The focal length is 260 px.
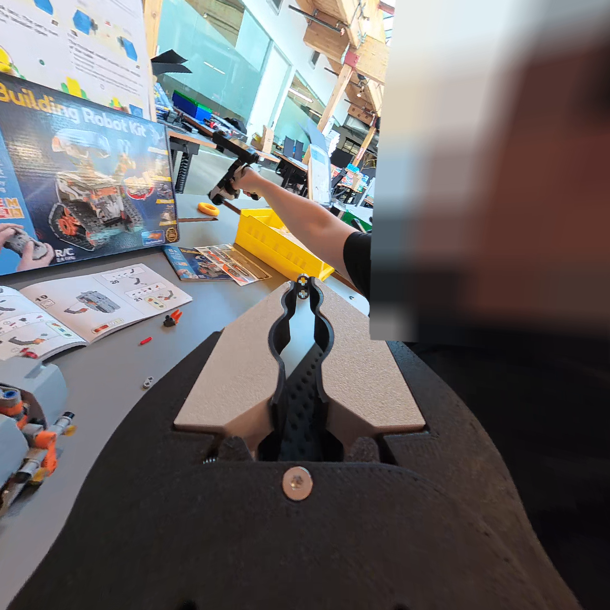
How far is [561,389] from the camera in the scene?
24.5 centimetres

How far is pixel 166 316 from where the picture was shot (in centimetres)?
40.1

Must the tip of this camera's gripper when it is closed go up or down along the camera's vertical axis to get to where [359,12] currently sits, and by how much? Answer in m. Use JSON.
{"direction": "up", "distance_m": 5.412}

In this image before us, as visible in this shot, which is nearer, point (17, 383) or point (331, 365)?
point (331, 365)

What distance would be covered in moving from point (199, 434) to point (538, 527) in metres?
0.310

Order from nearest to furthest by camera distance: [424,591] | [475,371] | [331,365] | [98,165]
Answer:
[424,591]
[331,365]
[475,371]
[98,165]

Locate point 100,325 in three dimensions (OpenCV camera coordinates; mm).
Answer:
(-271, 27, 340)

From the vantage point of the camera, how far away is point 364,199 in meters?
3.981

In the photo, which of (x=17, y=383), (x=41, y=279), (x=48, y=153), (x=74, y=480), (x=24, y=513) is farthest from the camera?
(x=41, y=279)

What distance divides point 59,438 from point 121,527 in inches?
11.51

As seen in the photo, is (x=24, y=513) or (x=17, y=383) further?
(x=24, y=513)

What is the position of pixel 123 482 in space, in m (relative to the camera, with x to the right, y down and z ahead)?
(-0.038, 0.037, 0.054)

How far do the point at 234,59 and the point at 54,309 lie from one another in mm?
6367

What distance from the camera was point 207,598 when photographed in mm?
38

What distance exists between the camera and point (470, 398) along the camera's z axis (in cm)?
29.2

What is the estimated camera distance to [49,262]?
1.187 ft

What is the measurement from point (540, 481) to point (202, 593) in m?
0.312

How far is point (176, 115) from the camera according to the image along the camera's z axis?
2053mm

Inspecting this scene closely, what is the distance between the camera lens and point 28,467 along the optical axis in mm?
167

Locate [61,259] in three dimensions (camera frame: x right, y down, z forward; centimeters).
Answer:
(-35.6, -6.6, 37.5)

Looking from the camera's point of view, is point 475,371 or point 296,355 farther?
point 296,355

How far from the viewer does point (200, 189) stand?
3322mm

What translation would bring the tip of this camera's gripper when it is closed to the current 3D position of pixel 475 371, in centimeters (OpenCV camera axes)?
(20.5, 9.4, 15.4)

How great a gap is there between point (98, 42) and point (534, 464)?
2.679ft

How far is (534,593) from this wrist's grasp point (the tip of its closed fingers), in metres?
0.133

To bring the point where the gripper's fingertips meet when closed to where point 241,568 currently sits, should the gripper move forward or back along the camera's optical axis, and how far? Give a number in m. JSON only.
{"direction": "back", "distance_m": 0.112}

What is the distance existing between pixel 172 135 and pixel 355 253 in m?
2.081
